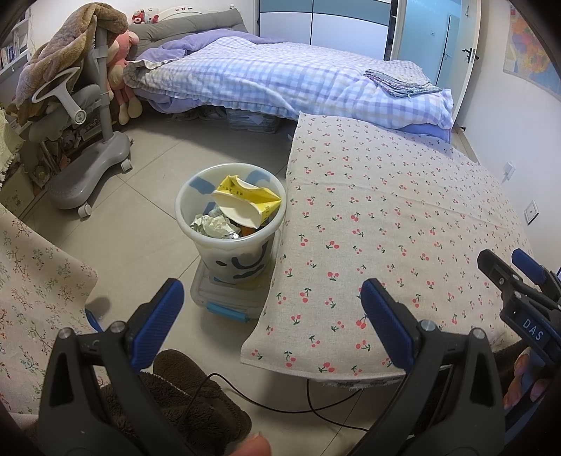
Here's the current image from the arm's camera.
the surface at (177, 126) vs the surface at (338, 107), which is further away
The surface at (177, 126).
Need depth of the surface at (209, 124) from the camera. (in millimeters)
Around 1146 mm.
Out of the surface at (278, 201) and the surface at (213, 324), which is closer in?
The surface at (278, 201).
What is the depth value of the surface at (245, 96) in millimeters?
Around 718 mm.
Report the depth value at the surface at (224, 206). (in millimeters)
Around 381 mm.
